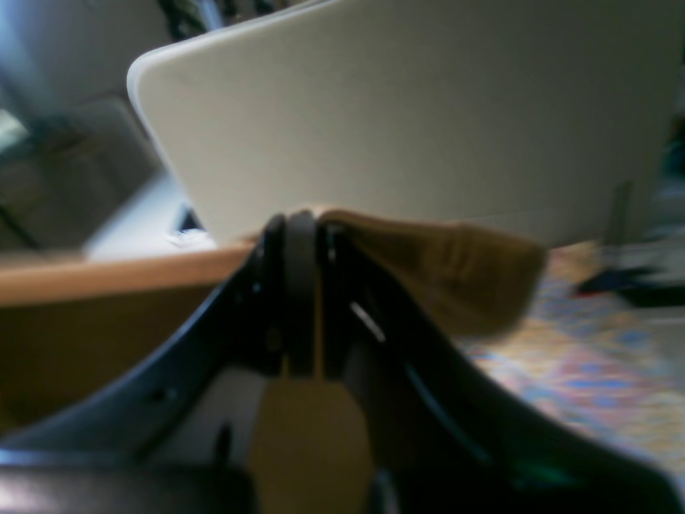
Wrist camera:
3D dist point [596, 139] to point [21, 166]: 2.55 m.
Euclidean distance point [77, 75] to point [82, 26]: 0.26 m.
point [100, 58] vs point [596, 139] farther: Point [100, 58].
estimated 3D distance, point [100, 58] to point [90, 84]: 0.17 m.
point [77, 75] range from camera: 2.03 m.
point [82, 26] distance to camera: 1.90 m.
